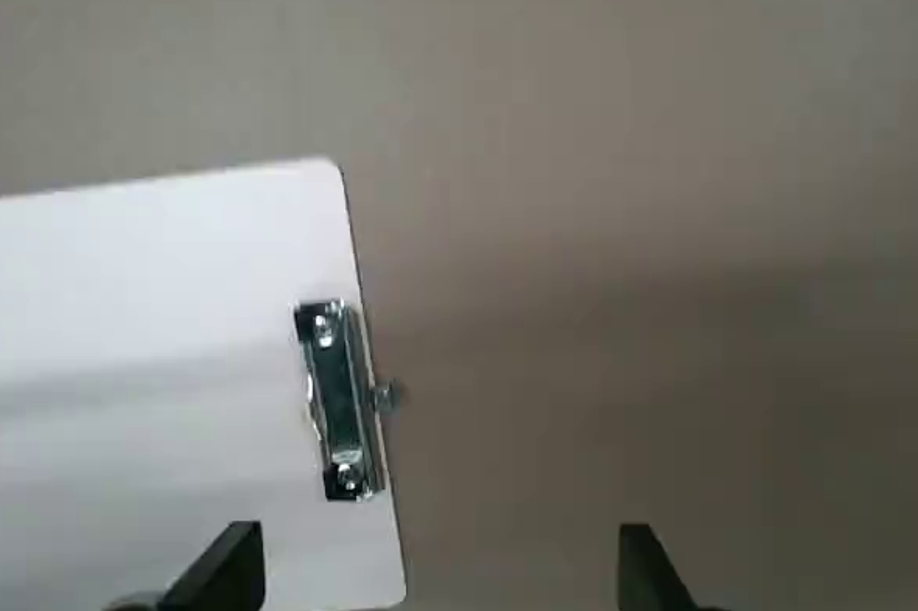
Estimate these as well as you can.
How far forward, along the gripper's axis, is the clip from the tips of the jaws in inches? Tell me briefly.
5 inches from the fingertips.
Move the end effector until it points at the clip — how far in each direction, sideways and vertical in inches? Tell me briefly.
Move 2 inches left and 0 inches up to align with the clip.
